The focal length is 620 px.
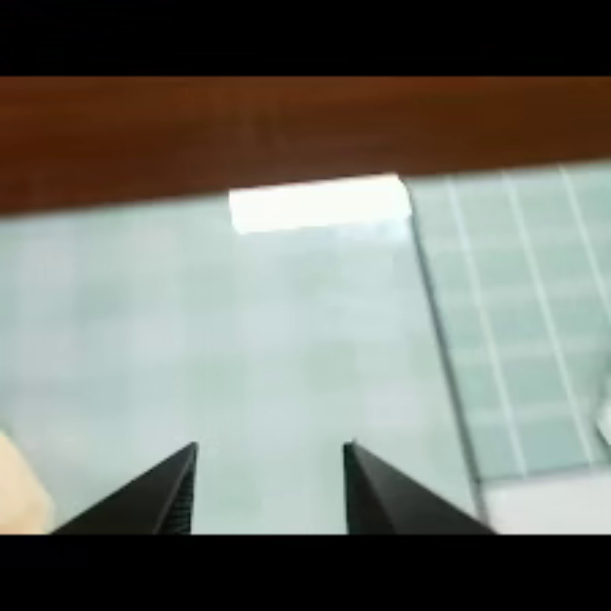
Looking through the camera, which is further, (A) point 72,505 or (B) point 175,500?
(A) point 72,505

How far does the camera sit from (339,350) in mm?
455

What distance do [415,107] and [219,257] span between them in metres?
0.233

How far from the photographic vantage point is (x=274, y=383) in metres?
0.442

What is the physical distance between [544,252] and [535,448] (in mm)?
166

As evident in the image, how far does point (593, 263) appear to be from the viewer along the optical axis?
0.499m

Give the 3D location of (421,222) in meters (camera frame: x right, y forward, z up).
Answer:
(0.127, 0.507, 0.096)

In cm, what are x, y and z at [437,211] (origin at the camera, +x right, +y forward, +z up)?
(14.1, 51.2, 10.6)

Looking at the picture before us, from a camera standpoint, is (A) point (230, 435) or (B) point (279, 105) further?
(B) point (279, 105)

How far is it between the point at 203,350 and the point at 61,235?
0.148 meters

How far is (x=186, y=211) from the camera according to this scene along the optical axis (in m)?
0.503

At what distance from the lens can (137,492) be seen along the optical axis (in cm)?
15.3

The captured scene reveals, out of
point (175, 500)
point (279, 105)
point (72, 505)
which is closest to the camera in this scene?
point (175, 500)

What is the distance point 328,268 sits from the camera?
485mm

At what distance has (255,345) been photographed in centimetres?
45.5

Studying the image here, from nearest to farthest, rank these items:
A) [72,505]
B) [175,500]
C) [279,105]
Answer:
[175,500] → [72,505] → [279,105]

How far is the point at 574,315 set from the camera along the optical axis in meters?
0.478

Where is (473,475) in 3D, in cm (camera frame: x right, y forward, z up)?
(13.7, 41.3, -8.9)

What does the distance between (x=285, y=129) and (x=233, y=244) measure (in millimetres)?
127

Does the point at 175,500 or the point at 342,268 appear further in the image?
the point at 342,268

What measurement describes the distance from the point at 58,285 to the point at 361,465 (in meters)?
0.353

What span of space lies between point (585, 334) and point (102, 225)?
1.244 ft

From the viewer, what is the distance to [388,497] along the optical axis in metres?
0.153
